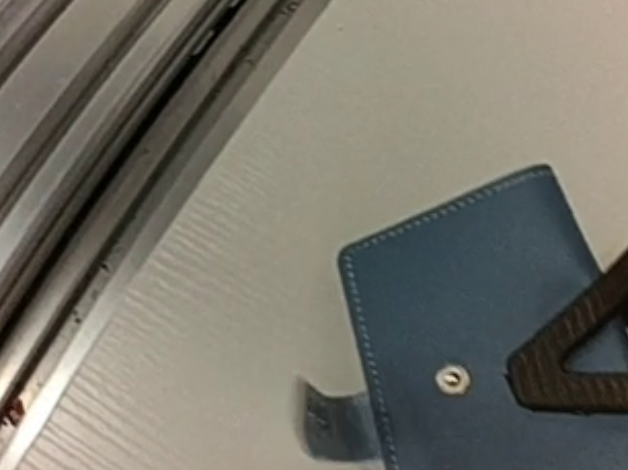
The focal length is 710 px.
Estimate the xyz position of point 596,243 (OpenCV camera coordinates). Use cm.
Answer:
(10.7, 0.4, 25.3)

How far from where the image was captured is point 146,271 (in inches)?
8.83

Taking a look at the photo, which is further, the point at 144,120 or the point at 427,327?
the point at 144,120

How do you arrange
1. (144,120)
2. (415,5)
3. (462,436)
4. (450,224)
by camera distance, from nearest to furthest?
1. (462,436)
2. (450,224)
3. (144,120)
4. (415,5)

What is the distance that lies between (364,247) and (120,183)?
8.4cm

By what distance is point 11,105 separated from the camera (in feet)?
0.718

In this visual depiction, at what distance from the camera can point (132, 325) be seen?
0.219 metres

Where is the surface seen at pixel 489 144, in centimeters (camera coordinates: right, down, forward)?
(6.6, -3.4, 25.8)

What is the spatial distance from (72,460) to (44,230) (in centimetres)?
7.3

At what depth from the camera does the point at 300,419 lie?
219mm

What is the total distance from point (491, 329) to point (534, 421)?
0.097ft

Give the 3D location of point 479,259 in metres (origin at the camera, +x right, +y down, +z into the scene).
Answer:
(0.049, 0.008, 0.205)

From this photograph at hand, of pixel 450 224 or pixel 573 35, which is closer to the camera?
pixel 450 224

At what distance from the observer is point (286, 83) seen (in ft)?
0.825

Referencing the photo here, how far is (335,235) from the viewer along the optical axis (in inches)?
9.39

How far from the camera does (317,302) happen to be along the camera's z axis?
0.231 metres

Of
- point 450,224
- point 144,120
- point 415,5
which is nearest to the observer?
point 450,224

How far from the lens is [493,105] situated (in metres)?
0.263

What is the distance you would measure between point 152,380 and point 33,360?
0.039 metres

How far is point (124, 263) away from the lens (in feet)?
0.734

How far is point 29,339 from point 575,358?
16.4 cm

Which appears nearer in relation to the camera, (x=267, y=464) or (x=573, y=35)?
(x=267, y=464)

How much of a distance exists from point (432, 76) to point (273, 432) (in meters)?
0.143
